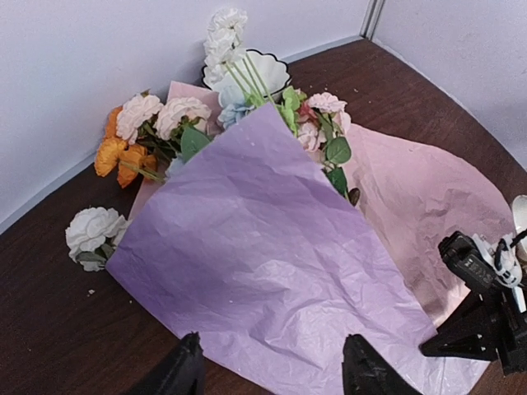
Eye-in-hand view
| end effector tip to the white scalloped bowl at (273, 70) distance | 418 mm |
| the paper at (248, 254) z distance from camera | 177 mm |
| hand lateral shift for the paper at (248, 254) | Left: 16 mm |
